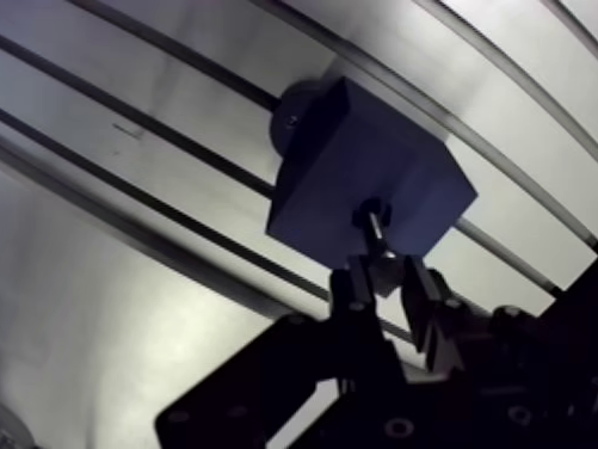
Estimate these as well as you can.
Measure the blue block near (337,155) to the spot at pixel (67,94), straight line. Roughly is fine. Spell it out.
seven inches

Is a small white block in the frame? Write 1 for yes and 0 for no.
0

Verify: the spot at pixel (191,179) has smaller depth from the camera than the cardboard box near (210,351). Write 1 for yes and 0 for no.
not in this picture

